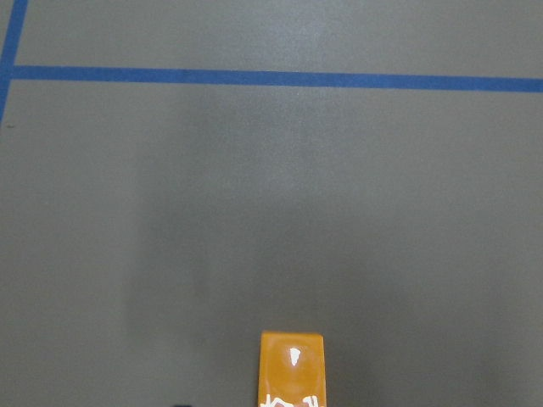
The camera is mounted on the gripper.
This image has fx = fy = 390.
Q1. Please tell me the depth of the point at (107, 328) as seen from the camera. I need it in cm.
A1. 22.8 cm

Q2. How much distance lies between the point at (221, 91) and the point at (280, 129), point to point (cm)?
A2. 4.8 cm

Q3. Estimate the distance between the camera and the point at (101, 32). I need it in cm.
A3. 27.5 cm

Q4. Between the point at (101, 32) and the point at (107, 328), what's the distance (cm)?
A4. 20.0 cm

